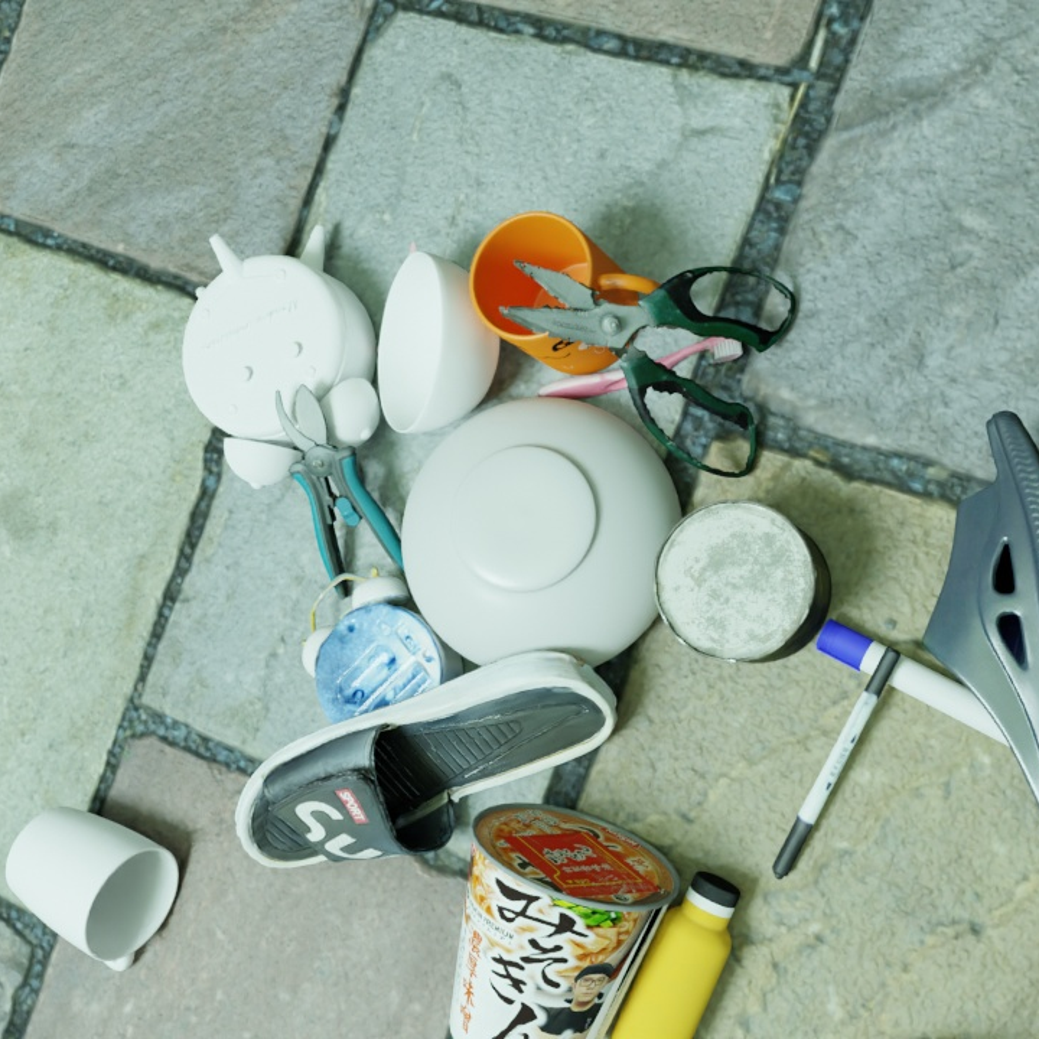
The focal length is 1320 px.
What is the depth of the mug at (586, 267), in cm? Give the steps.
Opposite edges: (468, 274), (616, 357)
Real size across the line of sight ≈ 10.3 cm
Size in the image = √((616 − 468)² + (357 − 274)²) = 170 px
Distance = focal length × real size ÷ size in the image = 1320 × 10.3 ÷ 170 = 80.0 cm
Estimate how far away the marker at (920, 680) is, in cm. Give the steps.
Opposite edges: (816, 637), (999, 728)
Real size across the line of sight ≈ 11.5 cm
Size in the image = √((999 − 816)² + (728 − 637)²) = 204 px
Distance = focal length × real size ÷ size in the image = 1320 × 11.5 ÷ 204 = 74.4 cm
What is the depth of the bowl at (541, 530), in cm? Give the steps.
Opposite edges: (402, 514), (682, 512)
Real size across the line of sight ≈ 16.9 cm
Size in the image = √((682 − 402)² + (514 − 512)²) = 280 px
Distance = focal length × real size ÷ size in the image = 1320 × 16.9 ÷ 280 = 79.7 cm
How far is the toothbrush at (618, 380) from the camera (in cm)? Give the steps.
Opposite edges: (538, 396), (740, 342)
Real size across the line of sight ≈ 13.0 cm
Size in the image = √((740 − 538)² + (396 − 342)²) = 209 px
Distance = focal length × real size ÷ size in the image = 1320 × 13.0 ÷ 209 = 82.1 cm
